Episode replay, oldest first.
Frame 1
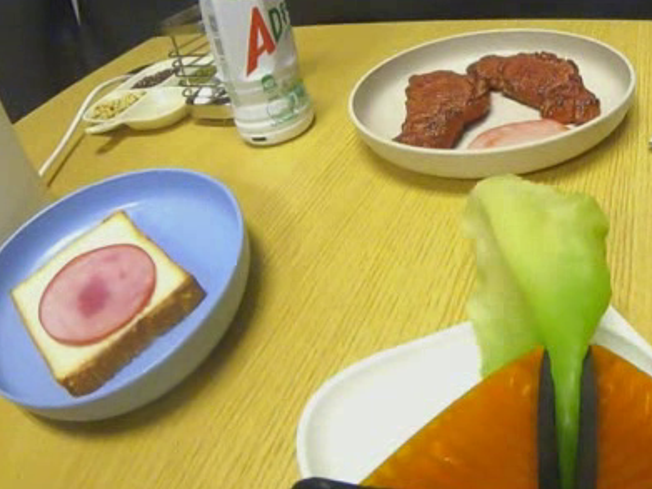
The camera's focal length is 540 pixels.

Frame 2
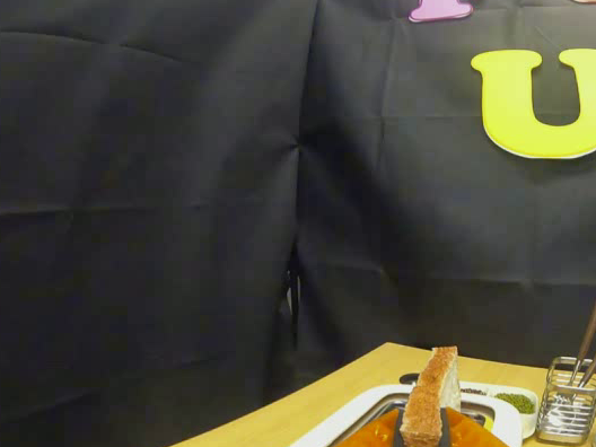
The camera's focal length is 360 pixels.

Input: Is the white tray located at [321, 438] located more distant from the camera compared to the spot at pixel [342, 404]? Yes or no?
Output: No.
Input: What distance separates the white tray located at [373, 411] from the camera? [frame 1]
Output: Maybe 8.2 inches.
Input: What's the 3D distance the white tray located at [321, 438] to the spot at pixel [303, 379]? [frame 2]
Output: ~31.3 inches
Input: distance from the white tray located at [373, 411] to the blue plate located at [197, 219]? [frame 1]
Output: Roughly 7.6 inches in a straight line.
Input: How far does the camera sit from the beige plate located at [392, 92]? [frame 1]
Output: About 16.9 inches.
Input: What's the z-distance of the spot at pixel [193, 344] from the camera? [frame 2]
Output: Around 28.5 inches.
